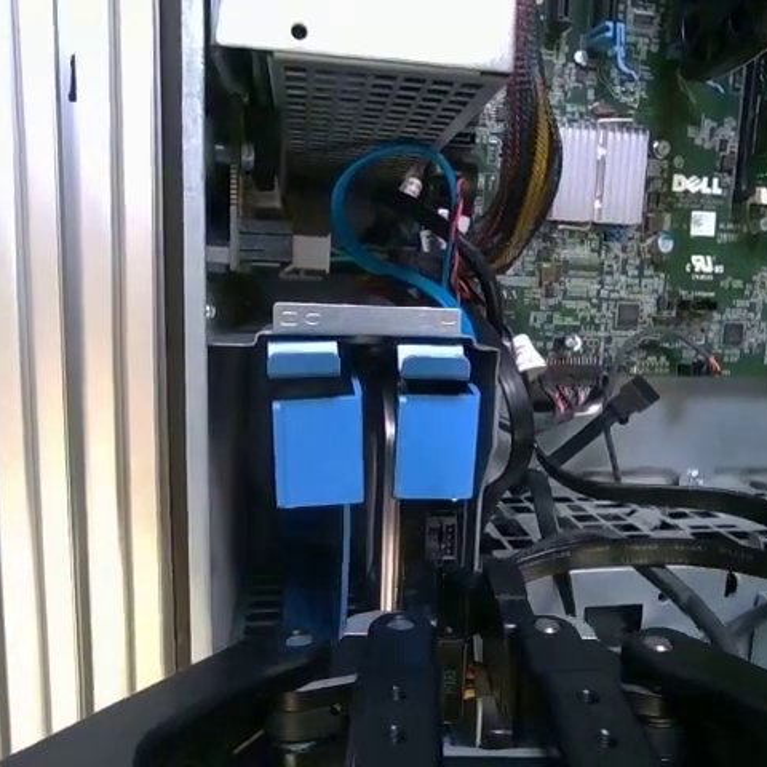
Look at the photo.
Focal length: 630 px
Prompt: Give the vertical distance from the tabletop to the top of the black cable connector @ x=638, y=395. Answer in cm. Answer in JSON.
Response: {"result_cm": 4.3}

